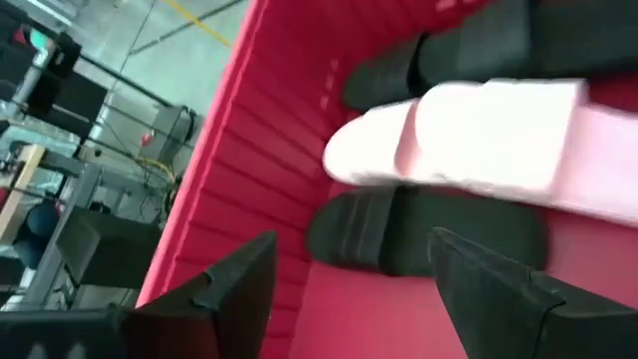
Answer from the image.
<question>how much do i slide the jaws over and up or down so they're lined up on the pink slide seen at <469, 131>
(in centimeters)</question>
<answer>10.9 centimeters right, 0.5 centimeters up</answer>
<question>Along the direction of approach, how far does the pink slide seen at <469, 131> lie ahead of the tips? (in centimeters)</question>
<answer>16.4 centimeters</answer>
